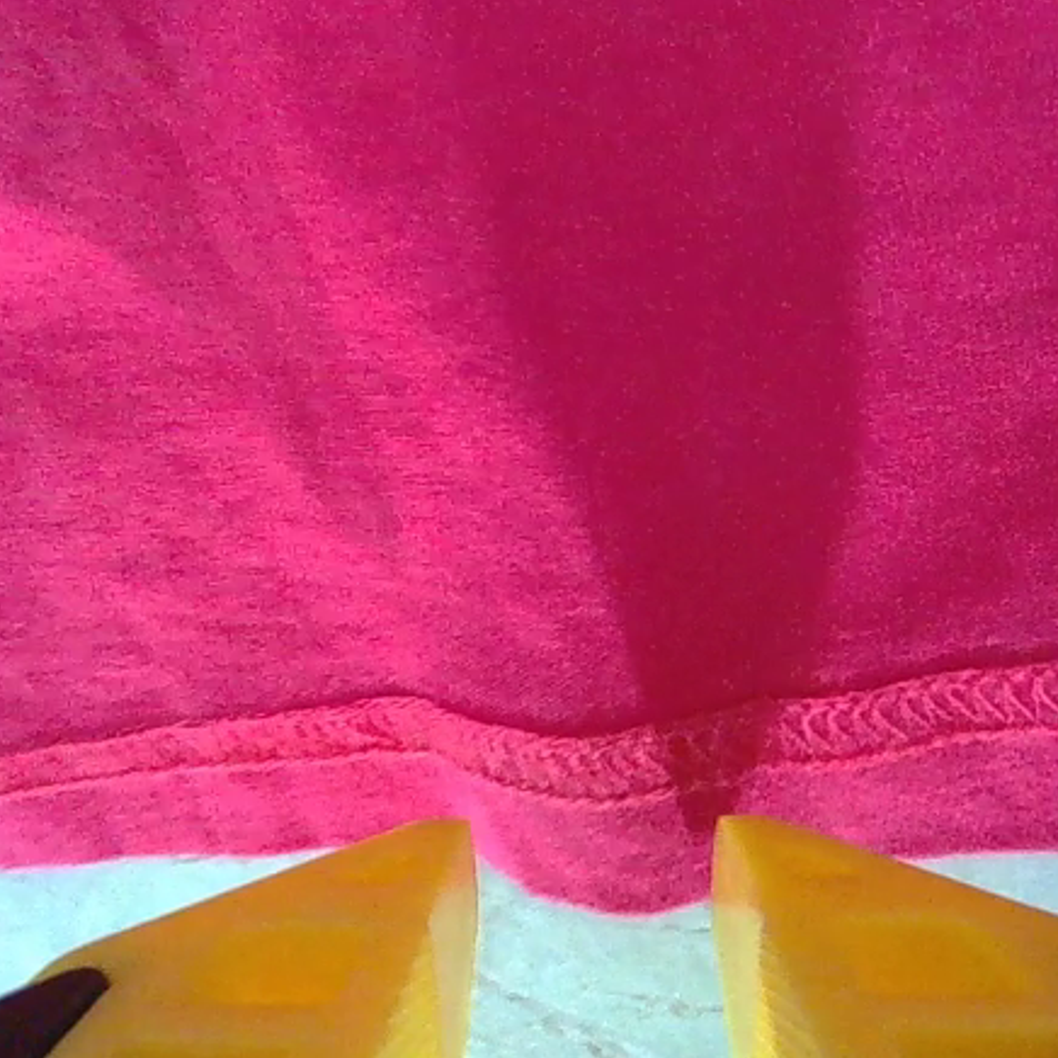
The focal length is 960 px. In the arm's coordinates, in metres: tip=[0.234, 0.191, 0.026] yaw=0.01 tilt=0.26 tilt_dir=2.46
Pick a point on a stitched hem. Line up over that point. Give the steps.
Stitched hem: pixel (537, 758)
Where the gripper would land: (611, 801)
Gap right in the picture ≈ -0.008 m
Gap up in the picture ≈ 0.004 m
Picture right, in the arm's axes = (cos(yaw), sin(yaw)) = (cos(0.01), sin(0.01)) = (1.000, 0.010)
Picture up, in the arm's axes = (-sin(yaw), cos(yaw)) = (-0.010, 1.000)
Move = gap right × picture right + gap up × picture up = -0.008 × (1.000, 0.010) + 0.004 × (-0.010, 1.000) = (-0.008, 0.004) m
New position = tip + move = (0.234, 0.191) + (-0.008, 0.004) = (0.226, 0.195) m
Distance to move = √((-0.008)² + 0.004²) = 0.009 m
Lined up already (within 0.02 m)? 0.009 < 0.02, so yes
